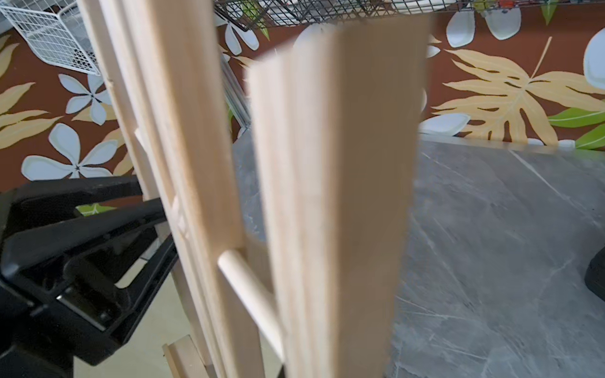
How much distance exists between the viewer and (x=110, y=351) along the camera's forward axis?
170 mm

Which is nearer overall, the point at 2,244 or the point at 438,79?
the point at 2,244

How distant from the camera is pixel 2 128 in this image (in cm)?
55.4

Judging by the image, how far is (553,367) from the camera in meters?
0.330

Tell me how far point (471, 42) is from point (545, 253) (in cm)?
30.9

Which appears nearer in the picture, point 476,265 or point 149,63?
point 149,63

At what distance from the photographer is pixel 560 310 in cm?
35.8

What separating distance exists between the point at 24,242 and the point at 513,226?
515 mm

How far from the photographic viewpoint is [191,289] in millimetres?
123

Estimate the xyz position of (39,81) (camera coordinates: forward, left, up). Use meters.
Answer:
(0.580, 0.429, 0.164)

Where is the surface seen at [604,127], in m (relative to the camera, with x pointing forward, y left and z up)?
(0.454, -0.467, 0.088)

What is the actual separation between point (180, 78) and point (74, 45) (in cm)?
55.0

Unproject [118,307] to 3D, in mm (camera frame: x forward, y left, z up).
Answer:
(169, 89, -55)

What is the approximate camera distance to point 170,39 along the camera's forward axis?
0.066m

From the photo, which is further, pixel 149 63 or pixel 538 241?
pixel 538 241

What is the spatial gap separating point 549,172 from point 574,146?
8.4cm

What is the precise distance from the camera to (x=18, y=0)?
0.518 meters

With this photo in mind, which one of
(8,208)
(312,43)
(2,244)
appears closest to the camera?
(312,43)

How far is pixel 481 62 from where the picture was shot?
0.492 meters

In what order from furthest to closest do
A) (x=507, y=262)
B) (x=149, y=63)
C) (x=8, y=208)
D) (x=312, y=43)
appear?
(x=507, y=262) → (x=8, y=208) → (x=149, y=63) → (x=312, y=43)

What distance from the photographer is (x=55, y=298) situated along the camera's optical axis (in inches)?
5.53

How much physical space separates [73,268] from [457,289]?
1.382 feet

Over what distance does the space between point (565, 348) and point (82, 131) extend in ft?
2.644
